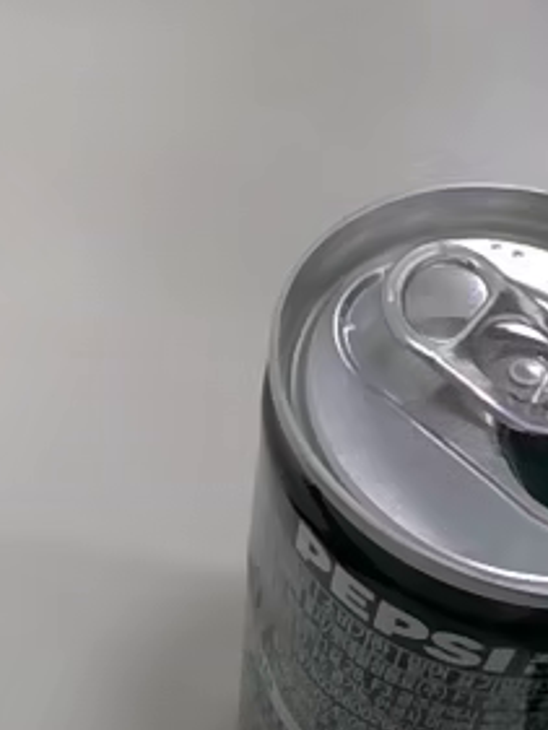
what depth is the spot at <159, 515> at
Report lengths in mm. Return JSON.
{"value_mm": 205}
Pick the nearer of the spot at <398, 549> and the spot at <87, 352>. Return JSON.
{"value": "spot at <398, 549>"}
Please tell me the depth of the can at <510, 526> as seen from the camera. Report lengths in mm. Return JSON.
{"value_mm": 91}
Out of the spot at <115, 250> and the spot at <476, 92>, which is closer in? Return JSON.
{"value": "spot at <115, 250>"}
